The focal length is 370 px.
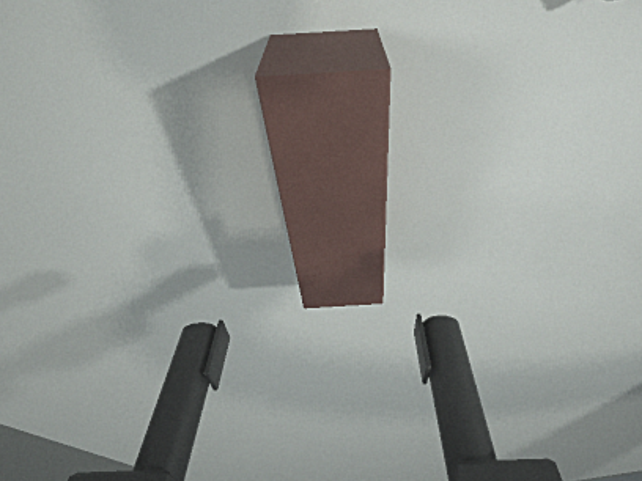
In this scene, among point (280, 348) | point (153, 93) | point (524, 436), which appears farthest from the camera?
point (524, 436)

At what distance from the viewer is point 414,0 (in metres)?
0.129

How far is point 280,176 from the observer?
0.439 ft

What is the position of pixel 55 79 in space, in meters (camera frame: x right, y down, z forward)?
(-0.105, -0.065, 0.154)

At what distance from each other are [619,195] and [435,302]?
0.415 feet

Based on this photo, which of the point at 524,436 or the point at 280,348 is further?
the point at 524,436

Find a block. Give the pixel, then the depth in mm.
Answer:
(331, 157), 128 mm

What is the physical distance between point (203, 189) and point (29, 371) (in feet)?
0.848

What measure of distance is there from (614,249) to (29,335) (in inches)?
15.79

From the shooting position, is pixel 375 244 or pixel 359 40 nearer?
pixel 359 40

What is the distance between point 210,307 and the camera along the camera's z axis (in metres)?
0.264

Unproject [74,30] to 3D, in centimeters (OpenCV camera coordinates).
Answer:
(-9.0, -7.8, 14.1)

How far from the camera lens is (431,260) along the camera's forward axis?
22.9cm

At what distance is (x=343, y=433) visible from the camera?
43.7cm

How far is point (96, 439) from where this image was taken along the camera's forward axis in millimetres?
439

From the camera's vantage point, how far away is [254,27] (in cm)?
13.7

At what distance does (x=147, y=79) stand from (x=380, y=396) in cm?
33.2

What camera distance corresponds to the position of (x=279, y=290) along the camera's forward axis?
0.251 m
